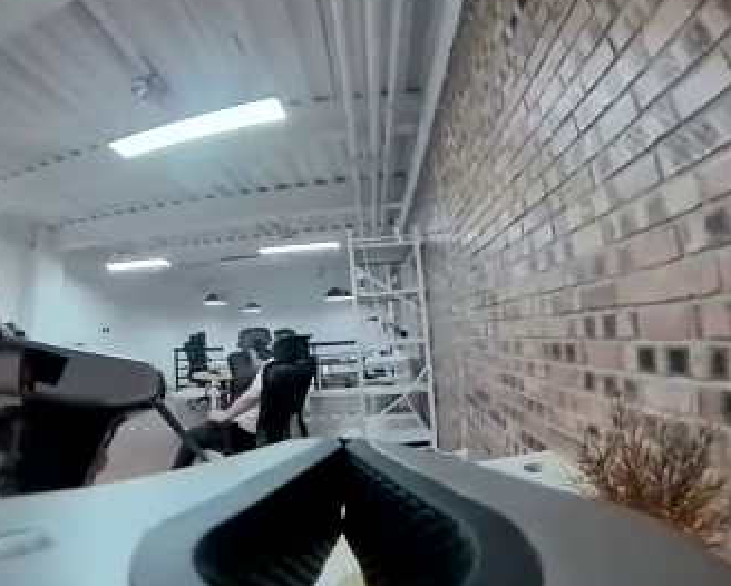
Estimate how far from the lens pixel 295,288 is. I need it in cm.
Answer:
I'd estimate 456.5 cm.
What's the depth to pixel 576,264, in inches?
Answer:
It's 27.9 in away.
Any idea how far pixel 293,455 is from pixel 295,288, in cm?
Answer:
approx 456.9 cm
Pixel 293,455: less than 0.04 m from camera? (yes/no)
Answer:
no
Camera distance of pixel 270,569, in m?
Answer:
Depth: 0.073 m.
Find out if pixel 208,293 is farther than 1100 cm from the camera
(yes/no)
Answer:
no
